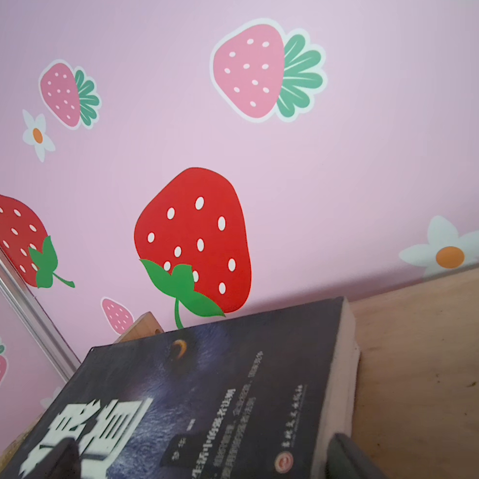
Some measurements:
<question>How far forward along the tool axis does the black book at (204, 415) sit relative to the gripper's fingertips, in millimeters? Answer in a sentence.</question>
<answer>The fingertips would draw even with the black book at (204, 415) after a forward move of 48mm.</answer>
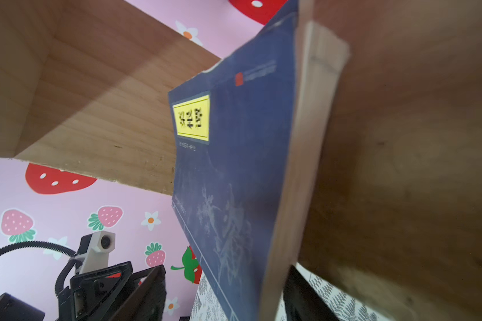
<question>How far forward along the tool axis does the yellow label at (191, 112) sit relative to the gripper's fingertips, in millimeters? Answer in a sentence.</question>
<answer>The fingertips would draw even with the yellow label at (191, 112) after a forward move of 115mm.</answer>
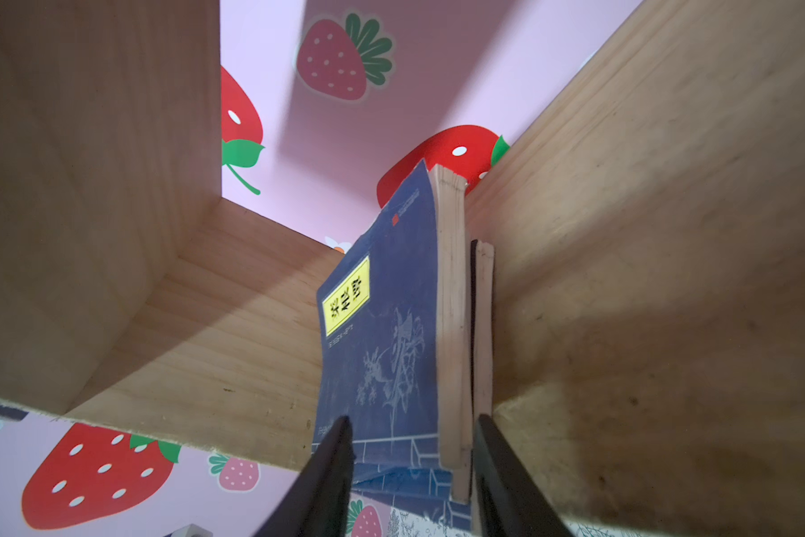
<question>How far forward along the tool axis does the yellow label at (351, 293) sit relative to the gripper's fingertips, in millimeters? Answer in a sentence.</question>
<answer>The fingertips would draw even with the yellow label at (351, 293) after a forward move of 113mm.</answer>
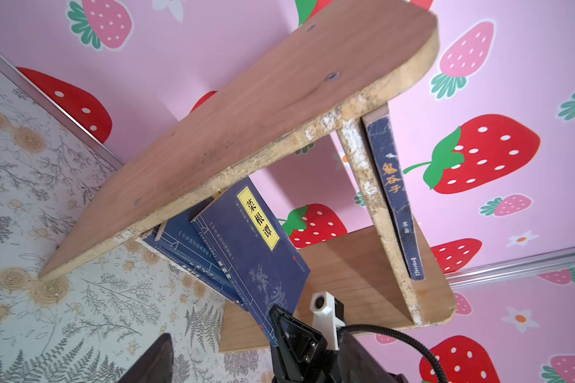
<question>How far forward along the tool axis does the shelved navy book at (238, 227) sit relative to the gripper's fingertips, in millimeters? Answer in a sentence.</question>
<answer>The fingertips would draw even with the shelved navy book at (238, 227) after a forward move of 192mm.</answer>
